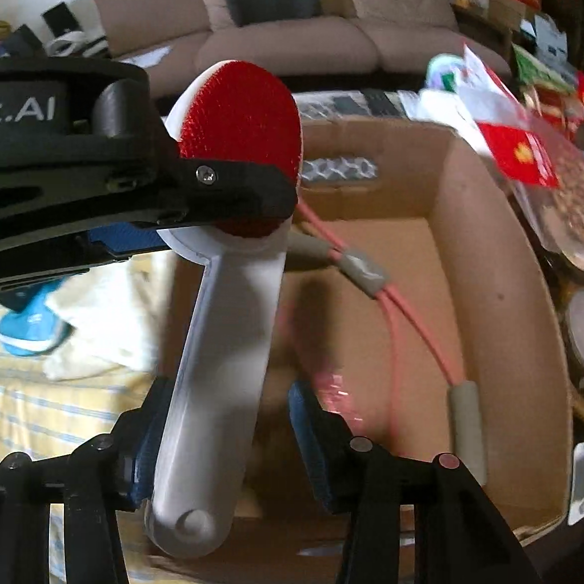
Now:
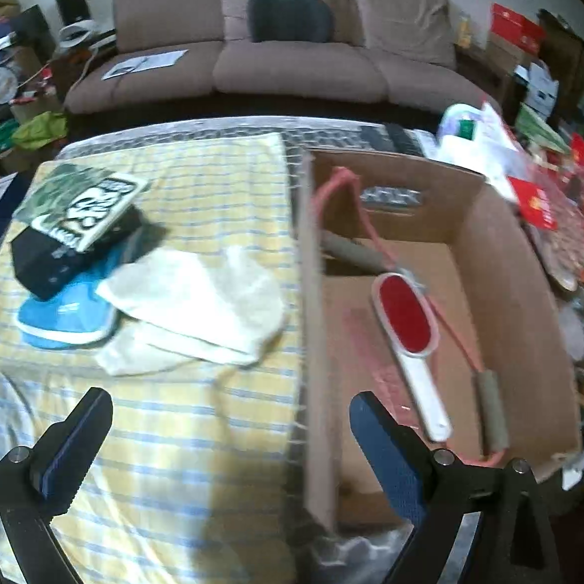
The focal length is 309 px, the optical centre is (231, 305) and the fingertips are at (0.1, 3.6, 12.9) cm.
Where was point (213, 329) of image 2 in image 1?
[129, 339]
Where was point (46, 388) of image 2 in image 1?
[5, 391]
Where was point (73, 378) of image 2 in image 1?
[24, 382]
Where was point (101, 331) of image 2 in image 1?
[50, 339]
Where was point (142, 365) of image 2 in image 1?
[76, 371]
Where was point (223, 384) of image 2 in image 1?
[132, 390]
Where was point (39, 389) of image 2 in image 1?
[1, 392]
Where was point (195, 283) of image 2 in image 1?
[121, 293]
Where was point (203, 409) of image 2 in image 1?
[108, 414]
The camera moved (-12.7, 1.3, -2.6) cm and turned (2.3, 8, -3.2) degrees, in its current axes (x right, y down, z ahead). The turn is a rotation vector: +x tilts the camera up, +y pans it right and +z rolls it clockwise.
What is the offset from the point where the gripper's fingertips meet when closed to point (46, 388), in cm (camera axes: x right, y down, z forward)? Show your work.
Same point in image 1: (5, 391)
Lens distortion: too large to triangulate
Depth ~ 27.2 cm
Right of the camera ~ -19.3 cm
Down from the camera ~ 8.7 cm
Offset = (right, down, depth) - fingertips = (-19.3, 8.7, 27.2) - (0.1, 3.6, 12.9) = (-19.4, 5.1, 14.3) cm
Between the fingers? no
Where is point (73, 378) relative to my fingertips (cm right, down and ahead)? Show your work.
Same point in image 1: (24, 382)
Lens distortion: too large to triangulate
Depth ~ 28.5 cm
Right of the camera ~ -16.4 cm
Down from the camera ~ 7.6 cm
Offset = (right, down, depth) - fingertips = (-16.4, 7.6, 28.5) - (0.1, 3.6, 12.9) = (-16.5, 4.0, 15.6) cm
Between the fingers? no
